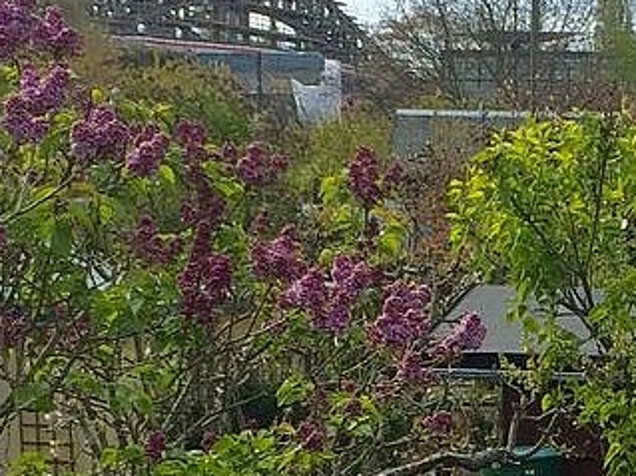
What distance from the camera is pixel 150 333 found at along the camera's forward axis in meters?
4.27

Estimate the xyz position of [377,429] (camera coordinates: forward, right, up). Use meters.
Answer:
(5.12, 0.18, -0.58)

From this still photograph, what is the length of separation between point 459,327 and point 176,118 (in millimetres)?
1038

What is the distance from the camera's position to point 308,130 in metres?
29.1

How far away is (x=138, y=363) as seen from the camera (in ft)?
13.5

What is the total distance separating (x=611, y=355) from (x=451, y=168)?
16165mm

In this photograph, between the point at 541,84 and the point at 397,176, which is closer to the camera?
the point at 397,176

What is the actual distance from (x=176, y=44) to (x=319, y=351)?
51918 mm

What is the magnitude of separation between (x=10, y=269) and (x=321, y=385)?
1.62 meters

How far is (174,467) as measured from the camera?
155 inches

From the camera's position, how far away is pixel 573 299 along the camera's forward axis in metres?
5.28

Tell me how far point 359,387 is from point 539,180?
86 centimetres

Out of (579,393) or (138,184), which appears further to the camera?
(579,393)

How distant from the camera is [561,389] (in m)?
5.21

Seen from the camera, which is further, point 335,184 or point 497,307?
point 497,307

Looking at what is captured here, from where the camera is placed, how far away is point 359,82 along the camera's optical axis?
1866 inches

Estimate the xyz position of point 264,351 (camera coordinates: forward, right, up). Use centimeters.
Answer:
(526, -16, -35)

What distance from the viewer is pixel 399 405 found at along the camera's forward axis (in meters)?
5.29

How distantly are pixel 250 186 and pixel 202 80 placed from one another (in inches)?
838

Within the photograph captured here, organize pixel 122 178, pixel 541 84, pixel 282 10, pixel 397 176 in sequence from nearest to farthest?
pixel 122 178 < pixel 397 176 < pixel 541 84 < pixel 282 10

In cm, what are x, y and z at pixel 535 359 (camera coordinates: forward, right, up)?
(548, 71, -40)

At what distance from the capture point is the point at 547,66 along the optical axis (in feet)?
134

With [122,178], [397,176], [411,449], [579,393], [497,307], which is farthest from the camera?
[497,307]
